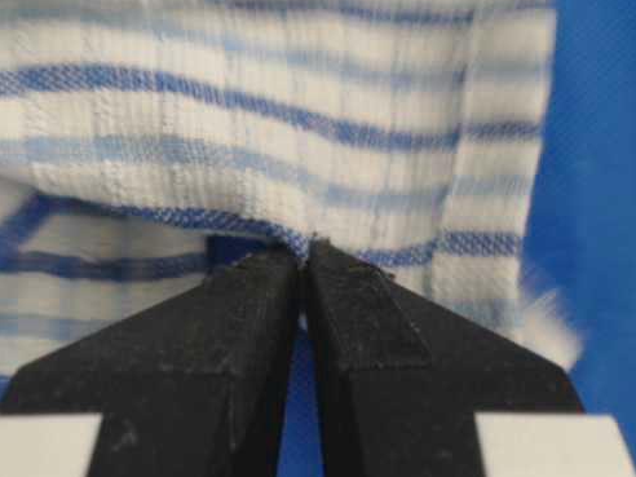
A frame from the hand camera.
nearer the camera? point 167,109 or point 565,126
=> point 167,109
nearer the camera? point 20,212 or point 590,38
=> point 20,212
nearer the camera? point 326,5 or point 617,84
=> point 326,5
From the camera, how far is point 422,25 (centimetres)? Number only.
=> 17.2
